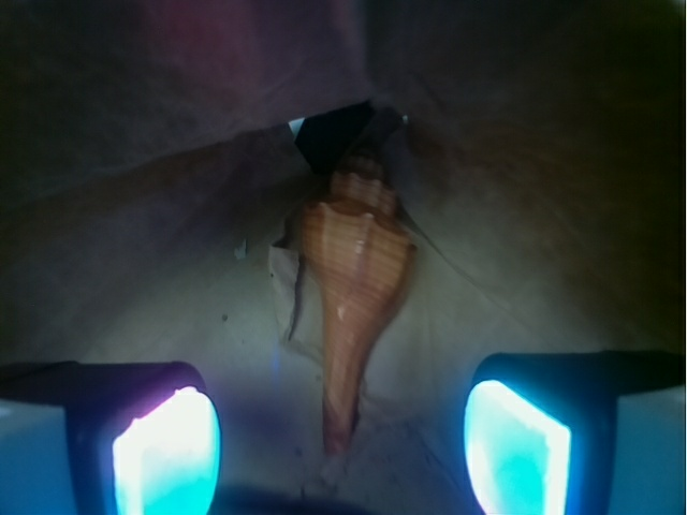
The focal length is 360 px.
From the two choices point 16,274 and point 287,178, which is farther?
point 287,178

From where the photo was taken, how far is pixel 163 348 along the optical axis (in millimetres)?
108

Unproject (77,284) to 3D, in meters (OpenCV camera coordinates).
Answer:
(-0.073, 0.007, 0.101)

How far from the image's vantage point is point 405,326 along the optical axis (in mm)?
112

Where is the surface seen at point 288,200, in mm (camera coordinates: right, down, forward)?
(-13, -21, 121)

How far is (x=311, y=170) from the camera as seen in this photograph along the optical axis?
121mm

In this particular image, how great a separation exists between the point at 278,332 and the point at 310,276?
0.80 inches

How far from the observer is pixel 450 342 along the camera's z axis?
11.2 centimetres

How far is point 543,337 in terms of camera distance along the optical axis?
4.37 inches

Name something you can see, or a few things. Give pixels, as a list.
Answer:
- orange-brown spiral shell (352, 273)

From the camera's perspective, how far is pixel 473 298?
0.375ft

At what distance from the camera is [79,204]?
0.304ft

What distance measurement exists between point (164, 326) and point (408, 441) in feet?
0.270

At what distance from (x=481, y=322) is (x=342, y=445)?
0.058 m

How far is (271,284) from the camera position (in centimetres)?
11.5

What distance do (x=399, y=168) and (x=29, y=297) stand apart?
0.116m
